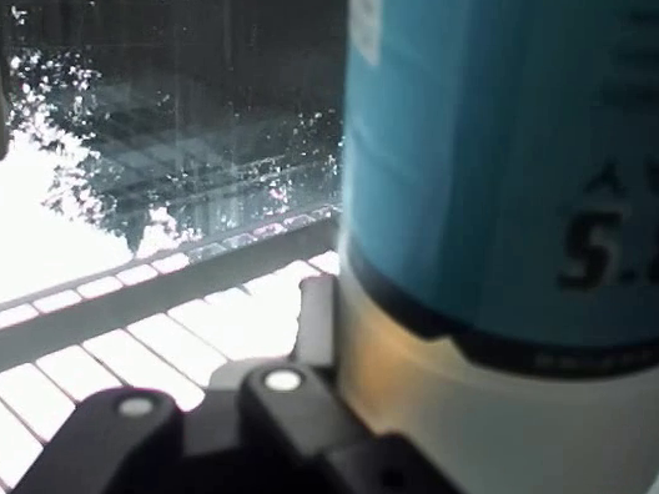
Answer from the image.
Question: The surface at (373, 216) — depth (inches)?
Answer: 4.4

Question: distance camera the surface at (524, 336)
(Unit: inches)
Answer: 4.3

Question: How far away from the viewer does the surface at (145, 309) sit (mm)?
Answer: 491

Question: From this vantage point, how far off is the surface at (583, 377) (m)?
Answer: 0.114

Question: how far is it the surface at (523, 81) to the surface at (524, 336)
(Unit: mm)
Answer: 34

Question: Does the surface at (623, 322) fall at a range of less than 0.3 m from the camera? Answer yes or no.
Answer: Yes.

